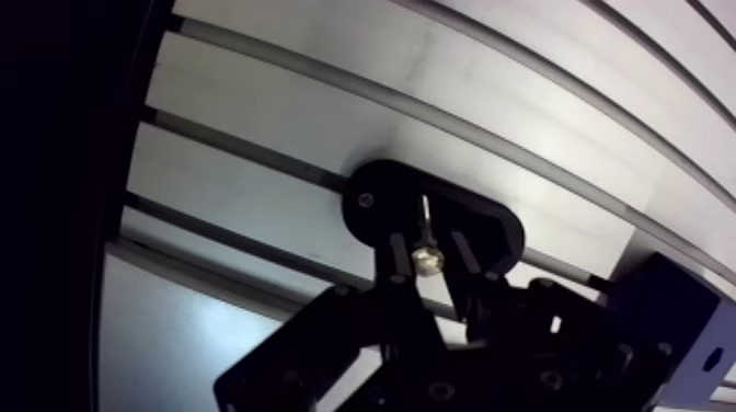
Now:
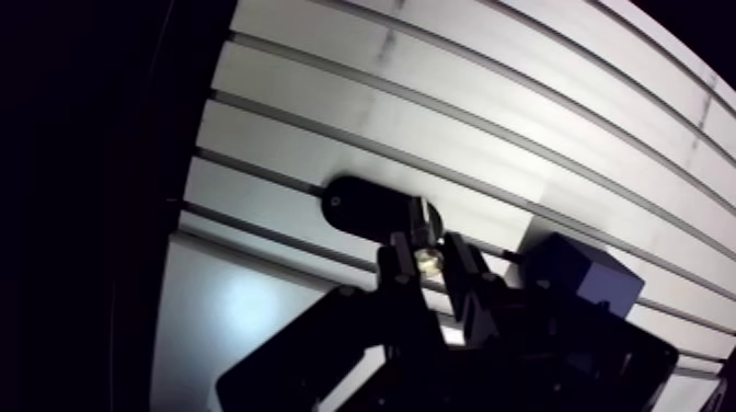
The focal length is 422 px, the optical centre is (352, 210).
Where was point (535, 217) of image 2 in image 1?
[636, 231]
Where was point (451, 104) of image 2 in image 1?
[546, 59]
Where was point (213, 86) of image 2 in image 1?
[175, 10]
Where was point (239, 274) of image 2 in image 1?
[210, 307]
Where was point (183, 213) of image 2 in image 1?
[127, 210]
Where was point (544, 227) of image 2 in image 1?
[645, 245]
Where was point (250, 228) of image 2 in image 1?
[227, 237]
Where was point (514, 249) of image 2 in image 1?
[606, 275]
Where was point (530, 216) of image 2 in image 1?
[631, 229]
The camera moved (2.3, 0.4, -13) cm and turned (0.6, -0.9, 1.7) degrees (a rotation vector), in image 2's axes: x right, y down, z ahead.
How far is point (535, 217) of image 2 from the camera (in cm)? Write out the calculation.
In image 1: (636, 231)
Lens distortion: too large to triangulate
Estimated depth ≈ 35.7 cm
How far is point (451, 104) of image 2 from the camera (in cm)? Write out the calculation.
In image 1: (546, 59)
Lens distortion: too large to triangulate
Estimated depth ≈ 32.5 cm
